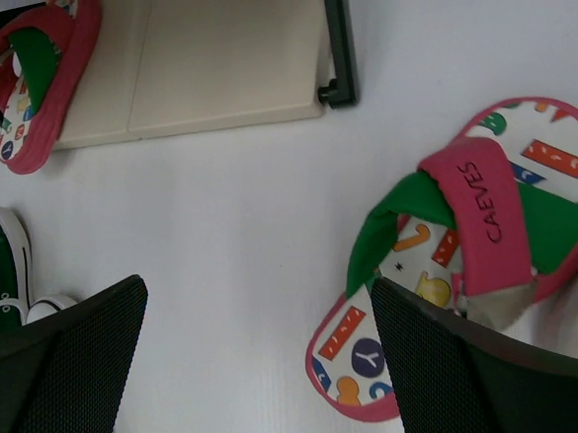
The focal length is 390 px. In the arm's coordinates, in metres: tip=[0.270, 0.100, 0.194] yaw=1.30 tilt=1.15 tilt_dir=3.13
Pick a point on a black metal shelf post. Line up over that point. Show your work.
Black metal shelf post: pixel (339, 93)
Spot straight below the gripper: (360, 298)
Gap right in the picture ≈ -0.013 m
Gap up in the picture ≈ 0.172 m
Picture right, in the arm's axes = (cos(yaw), sin(yaw)) = (cos(1.30), sin(1.30)) = (0.267, 0.964)
Picture up, in the arm's axes = (-sin(yaw), cos(yaw)) = (-0.964, 0.267)
Move = gap right * picture right + gap up * picture up = -0.013 * (0.267, 0.964) + 0.172 * (-0.964, 0.267) = (-0.169, 0.033) m
Goal = tip + move = (0.270, 0.100) + (-0.169, 0.033) = (0.101, 0.133) m
Distance to move = sqrt((-0.169)^2 + 0.033^2) = 0.172 m
Lined up before the move (within 0.02 m)? 0.172 >= 0.02, so no
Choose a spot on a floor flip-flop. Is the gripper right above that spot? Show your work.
Floor flip-flop: pixel (484, 217)
Spot straight below the gripper: (360, 298)
Gap right in the picture ≈ 0.081 m
Gap up in the picture ≈ 0.038 m
Picture right, in the arm's axes = (cos(yaw), sin(yaw)) = (cos(1.30), sin(1.30)) = (0.267, 0.964)
Picture up, in the arm's axes = (-sin(yaw), cos(yaw)) = (-0.964, 0.267)
Move = gap right * picture right + gap up * picture up = 0.081 * (0.267, 0.964) + 0.038 * (-0.964, 0.267) = (-0.015, 0.088) m
Goal = tip + move = (0.270, 0.100) + (-0.015, 0.088) = (0.255, 0.188) m
Distance to move = sqrt((-0.015)^2 + 0.088^2) = 0.089 m
Lined up (within 0.02 m)? 0.089 >= 0.02, so no
